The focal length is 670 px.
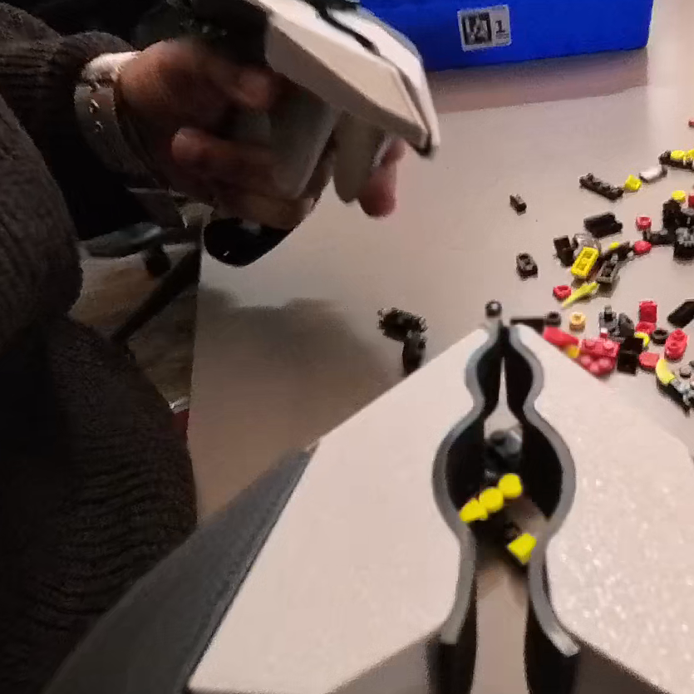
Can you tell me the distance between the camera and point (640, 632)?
0.063 meters

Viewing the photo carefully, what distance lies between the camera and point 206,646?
0.072m

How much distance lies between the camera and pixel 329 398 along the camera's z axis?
0.987 ft

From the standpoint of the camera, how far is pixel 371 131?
0.255 m

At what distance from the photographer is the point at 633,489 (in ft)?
0.265

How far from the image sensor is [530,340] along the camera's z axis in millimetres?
118

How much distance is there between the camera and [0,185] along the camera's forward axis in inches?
9.27

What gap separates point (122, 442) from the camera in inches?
10.91

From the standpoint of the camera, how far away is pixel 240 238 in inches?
12.98
